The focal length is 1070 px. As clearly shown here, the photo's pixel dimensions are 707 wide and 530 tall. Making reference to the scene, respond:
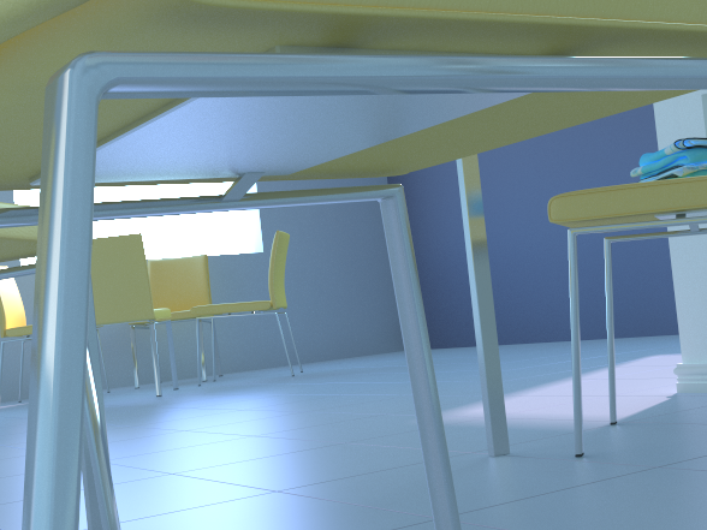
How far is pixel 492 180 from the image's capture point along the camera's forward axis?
620 cm

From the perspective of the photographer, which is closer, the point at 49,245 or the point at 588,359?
the point at 49,245

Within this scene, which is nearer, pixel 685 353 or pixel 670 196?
pixel 670 196

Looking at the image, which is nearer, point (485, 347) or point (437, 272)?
point (485, 347)

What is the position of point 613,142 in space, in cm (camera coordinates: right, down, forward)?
(131, -62, 539)

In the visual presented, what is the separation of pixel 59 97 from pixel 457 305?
248 inches

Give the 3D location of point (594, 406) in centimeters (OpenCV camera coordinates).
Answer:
(50, 29, 220)

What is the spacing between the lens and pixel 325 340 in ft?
22.1

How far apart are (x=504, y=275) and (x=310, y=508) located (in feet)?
16.1

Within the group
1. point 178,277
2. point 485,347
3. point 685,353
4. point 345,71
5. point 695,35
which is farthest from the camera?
point 178,277

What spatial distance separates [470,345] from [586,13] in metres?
6.10

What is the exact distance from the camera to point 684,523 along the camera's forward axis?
3.37ft

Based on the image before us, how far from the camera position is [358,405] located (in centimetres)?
289

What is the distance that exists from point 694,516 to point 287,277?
5635 mm

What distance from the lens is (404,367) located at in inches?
189

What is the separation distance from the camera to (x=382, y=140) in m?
0.62

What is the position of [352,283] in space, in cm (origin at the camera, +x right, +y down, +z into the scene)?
(0, 12, 688)

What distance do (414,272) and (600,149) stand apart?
15.9 feet

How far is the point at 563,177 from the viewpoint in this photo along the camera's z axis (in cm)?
570

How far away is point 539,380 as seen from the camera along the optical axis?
3.11 meters

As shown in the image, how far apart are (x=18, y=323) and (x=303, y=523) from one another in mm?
4414

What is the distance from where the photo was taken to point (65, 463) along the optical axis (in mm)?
287

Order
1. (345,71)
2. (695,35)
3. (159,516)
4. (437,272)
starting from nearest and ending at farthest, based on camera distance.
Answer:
(345,71) < (695,35) < (159,516) < (437,272)
